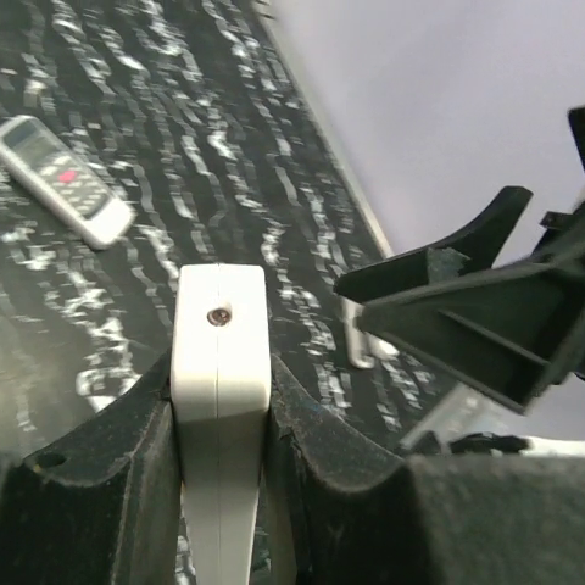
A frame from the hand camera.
### What is the longest measurement of the white remote control at x=29, y=151?
A. 55.8 cm
B. 27.6 cm
C. 13.7 cm
C

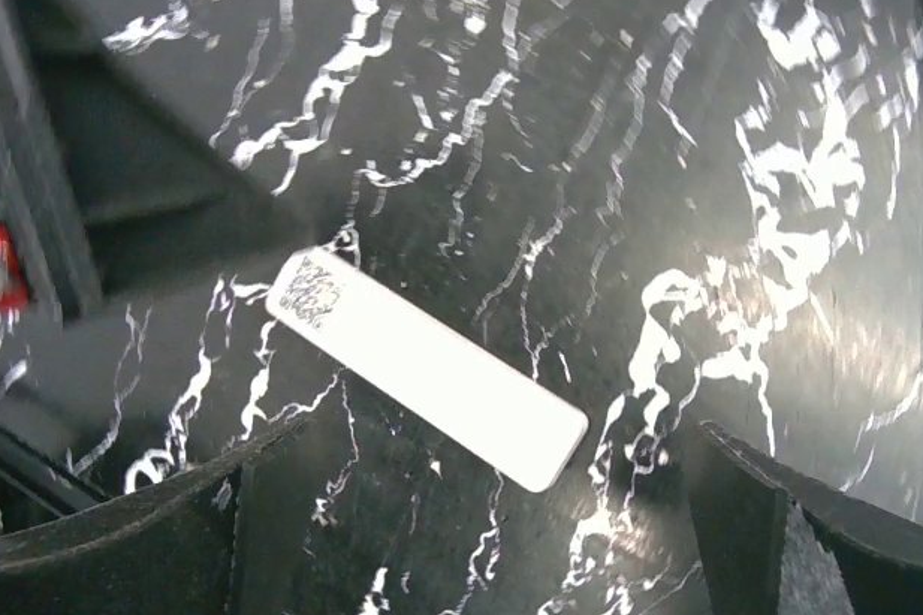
### What is the longest measurement of the white remote at x=477, y=400?
A. 14.9 cm
B. 31.2 cm
A

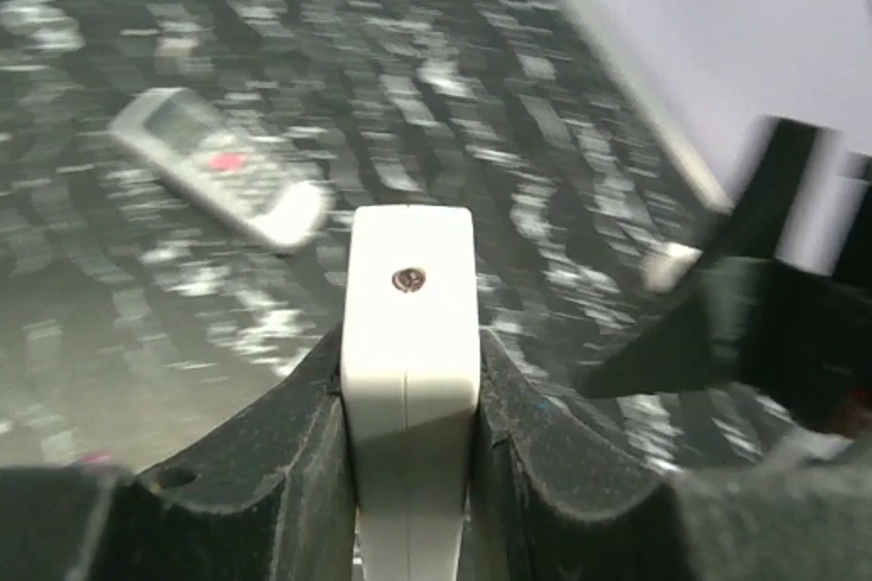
### What is the longest measurement of the slim white plastic remote control at x=171, y=129?
A. 3.9 cm
B. 7.6 cm
C. 2.0 cm
D. 14.9 cm
D

